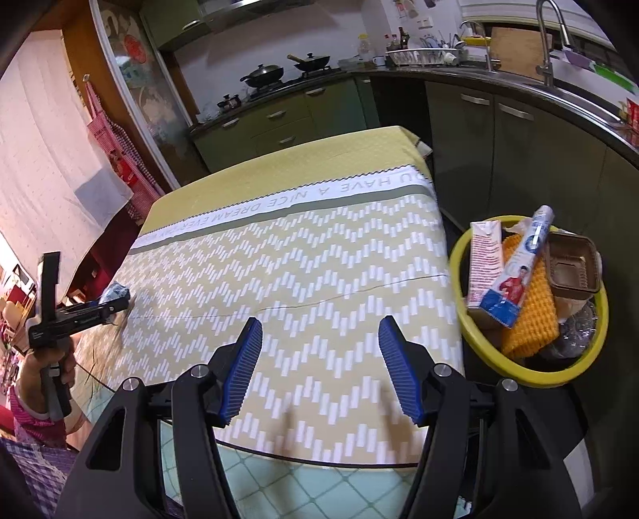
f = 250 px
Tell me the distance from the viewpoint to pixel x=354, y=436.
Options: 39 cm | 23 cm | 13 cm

13 cm

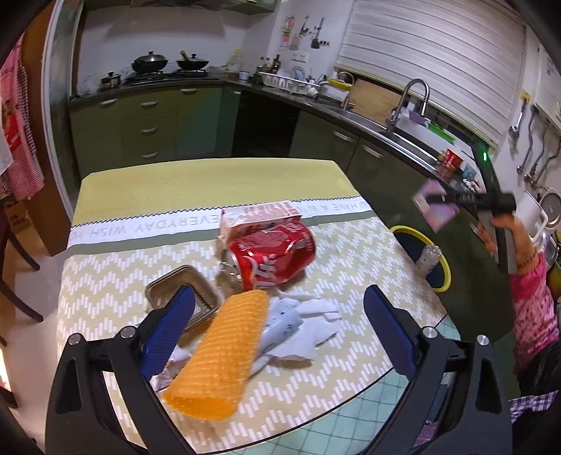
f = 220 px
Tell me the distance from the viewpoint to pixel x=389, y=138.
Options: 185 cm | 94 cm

94 cm

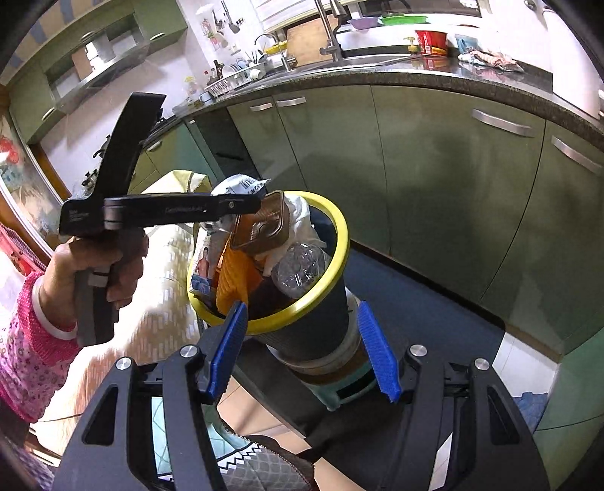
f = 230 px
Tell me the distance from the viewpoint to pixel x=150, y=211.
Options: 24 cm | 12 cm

12 cm

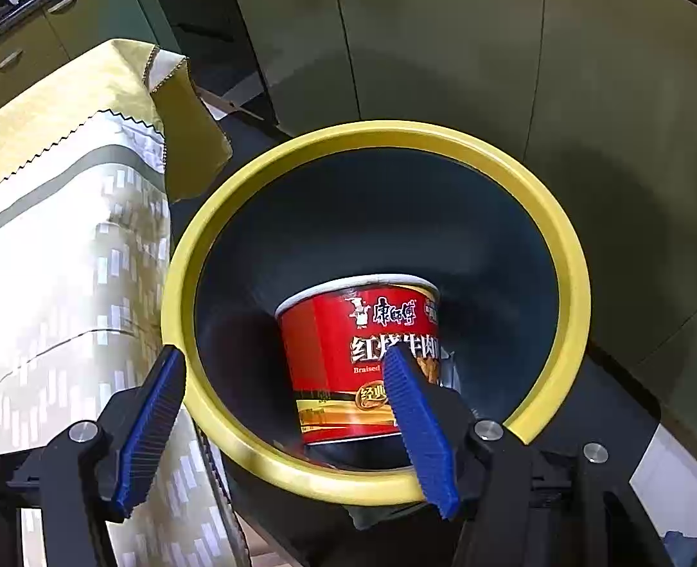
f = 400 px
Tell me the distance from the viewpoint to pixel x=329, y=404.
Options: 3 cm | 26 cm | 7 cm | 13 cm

26 cm

